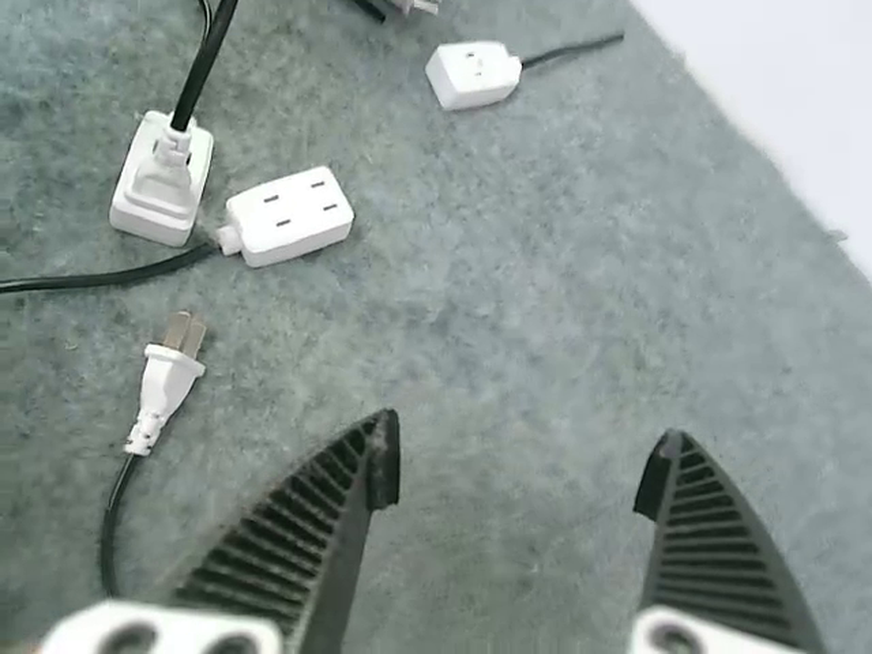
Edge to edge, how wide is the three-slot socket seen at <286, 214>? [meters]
About 0.033 m.
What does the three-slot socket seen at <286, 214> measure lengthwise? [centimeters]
My estimate is 5.0 cm.
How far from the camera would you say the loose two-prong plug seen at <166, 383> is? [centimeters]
I'd say 22.1 cm.
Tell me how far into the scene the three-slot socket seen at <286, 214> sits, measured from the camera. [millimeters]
Maybe 259 mm.
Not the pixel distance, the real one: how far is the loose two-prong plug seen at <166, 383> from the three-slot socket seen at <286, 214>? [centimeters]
About 8.4 cm.
